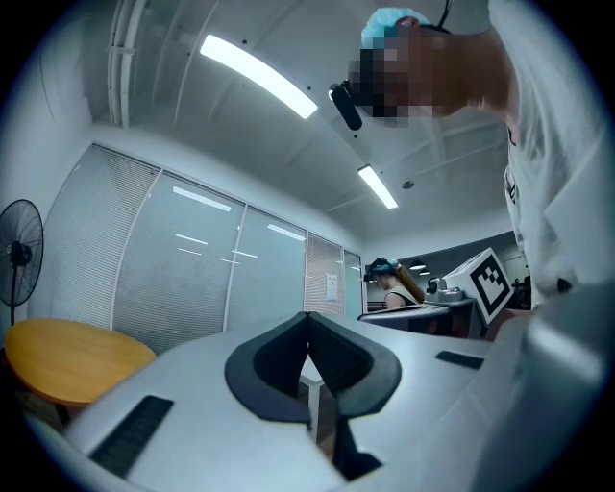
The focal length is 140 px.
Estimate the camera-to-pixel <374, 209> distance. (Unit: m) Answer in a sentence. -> The range from the camera to pixel <374, 209> is 3.68 metres.
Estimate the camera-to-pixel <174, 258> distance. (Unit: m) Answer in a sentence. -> The range from the camera to pixel <174, 258> is 1.07 metres.
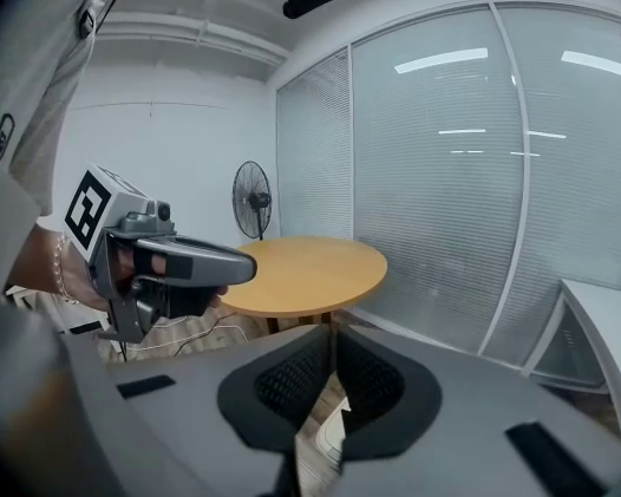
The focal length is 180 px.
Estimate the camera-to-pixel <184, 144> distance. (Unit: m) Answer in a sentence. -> The range from the camera to pixel <184, 144> is 1.42 metres.
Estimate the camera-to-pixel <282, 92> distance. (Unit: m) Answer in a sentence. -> The range from the camera to pixel <282, 92> is 1.58 metres.
